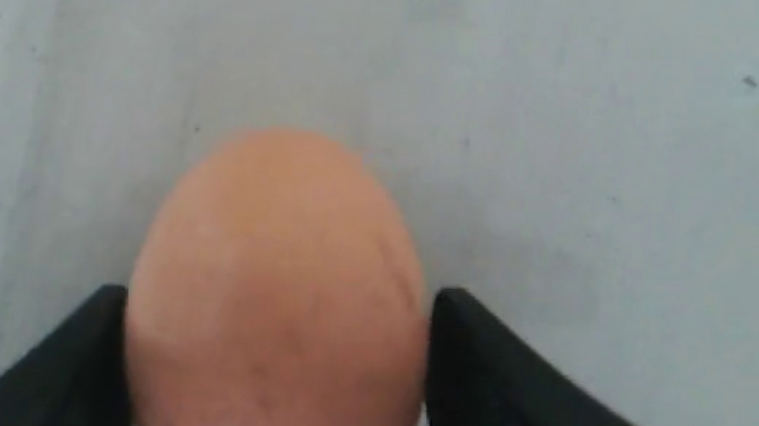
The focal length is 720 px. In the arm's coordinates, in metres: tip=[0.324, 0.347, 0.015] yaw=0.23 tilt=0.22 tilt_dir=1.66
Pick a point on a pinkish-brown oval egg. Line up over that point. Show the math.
Pinkish-brown oval egg: at (275, 310)
Where the gripper would land: (286, 339)
Error right in the image ≈ -0.003 m
Error up in the image ≈ 0.014 m
Image right, in the arm's axes = (cos(yaw), sin(yaw)) = (cos(0.23), sin(0.23)) = (0.974, 0.228)
Image up, in the arm's axes = (-sin(yaw), cos(yaw)) = (-0.228, 0.974)
Move = error right · image right + error up · image up = -0.003 · (0.974, 0.228) + 0.014 · (-0.228, 0.974) = (-0.006, 0.013) m
Target = tip + move = (0.324, 0.347) + (-0.006, 0.013) = (0.318, 0.360) m
Distance to move = √((-0.006)² + 0.013²) = 0.014 m
Lined up before the move (within 0.02 m)? 0.014 < 0.02, so yes
